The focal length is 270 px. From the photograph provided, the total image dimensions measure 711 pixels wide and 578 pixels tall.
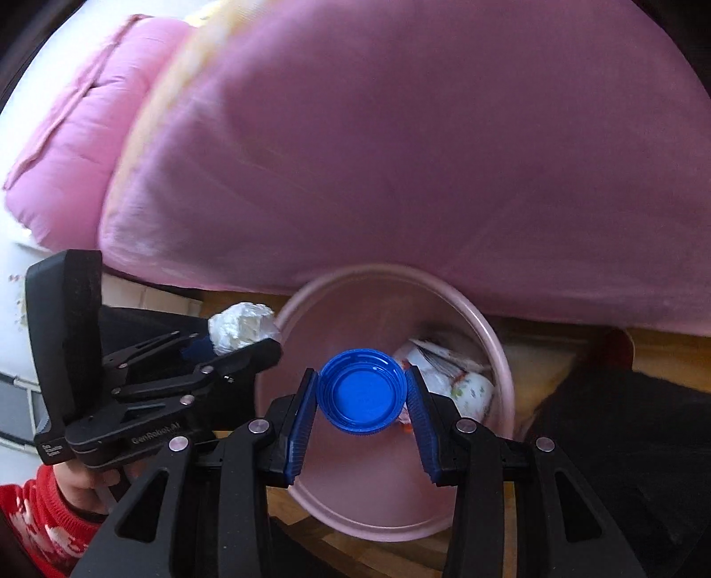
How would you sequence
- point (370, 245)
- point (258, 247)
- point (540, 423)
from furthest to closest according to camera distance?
point (540, 423)
point (258, 247)
point (370, 245)

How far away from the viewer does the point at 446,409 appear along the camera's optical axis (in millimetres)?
88

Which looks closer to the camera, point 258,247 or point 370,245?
point 370,245

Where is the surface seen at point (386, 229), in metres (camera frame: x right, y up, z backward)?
(0.016, 0.045, -0.154)

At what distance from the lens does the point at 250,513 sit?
0.146ft

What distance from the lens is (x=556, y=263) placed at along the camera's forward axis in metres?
0.128

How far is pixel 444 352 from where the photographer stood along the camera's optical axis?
39.3 centimetres

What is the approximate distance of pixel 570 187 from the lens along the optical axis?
7.3cm

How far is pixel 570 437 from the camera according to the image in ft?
0.652

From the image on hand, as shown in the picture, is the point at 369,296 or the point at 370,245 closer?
the point at 370,245

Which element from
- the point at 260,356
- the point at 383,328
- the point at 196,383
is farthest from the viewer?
the point at 383,328

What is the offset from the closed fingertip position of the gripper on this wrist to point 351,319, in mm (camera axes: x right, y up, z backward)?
(-10, 19, -215)

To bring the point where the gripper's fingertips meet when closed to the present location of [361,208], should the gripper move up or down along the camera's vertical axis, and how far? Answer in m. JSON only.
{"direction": "up", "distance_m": 0.088}

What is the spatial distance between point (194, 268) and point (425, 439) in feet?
1.270

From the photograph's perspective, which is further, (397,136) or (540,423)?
(540,423)

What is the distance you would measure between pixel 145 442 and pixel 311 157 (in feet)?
0.495

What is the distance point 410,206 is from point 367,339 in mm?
297

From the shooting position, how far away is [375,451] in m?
0.369

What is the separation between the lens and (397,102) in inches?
2.61

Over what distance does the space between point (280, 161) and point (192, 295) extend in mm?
971

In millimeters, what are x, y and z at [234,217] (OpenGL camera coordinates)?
(-88, 63, -173)

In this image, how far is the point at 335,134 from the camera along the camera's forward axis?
87 millimetres

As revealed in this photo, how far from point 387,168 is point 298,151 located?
0.038 m

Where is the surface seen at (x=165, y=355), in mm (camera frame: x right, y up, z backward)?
(-141, -36, -161)

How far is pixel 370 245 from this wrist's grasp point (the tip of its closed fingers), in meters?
0.095

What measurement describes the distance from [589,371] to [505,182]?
0.318 m

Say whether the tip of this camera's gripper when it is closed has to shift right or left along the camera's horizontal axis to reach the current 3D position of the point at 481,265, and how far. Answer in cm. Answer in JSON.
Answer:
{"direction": "right", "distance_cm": 7.8}
